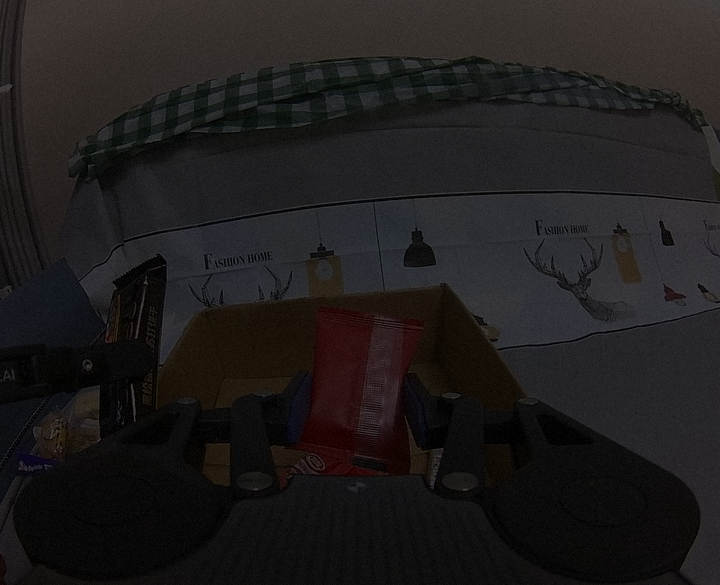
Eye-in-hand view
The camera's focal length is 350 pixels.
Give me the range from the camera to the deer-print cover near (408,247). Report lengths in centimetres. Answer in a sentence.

The camera is 60.3 centimetres from the deer-print cover near (408,247).

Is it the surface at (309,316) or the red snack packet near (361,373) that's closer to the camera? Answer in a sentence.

That's the red snack packet near (361,373).

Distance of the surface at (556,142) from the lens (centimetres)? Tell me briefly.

Close to 57.6 centimetres.

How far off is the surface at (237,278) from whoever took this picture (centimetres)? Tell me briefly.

Approximately 60.5 centimetres.

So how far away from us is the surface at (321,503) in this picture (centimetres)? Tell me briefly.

Somewhere near 5.1 centimetres.

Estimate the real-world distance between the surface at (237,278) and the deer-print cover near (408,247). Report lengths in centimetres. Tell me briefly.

Roughly 31.1 centimetres in a straight line.

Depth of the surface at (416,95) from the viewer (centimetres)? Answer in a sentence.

Its depth is about 54.4 centimetres.

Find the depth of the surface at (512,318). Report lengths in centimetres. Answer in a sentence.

Its depth is about 52.4 centimetres.

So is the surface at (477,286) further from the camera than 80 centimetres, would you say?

Nope.

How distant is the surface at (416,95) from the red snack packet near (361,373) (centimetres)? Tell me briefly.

56.4 centimetres or so.

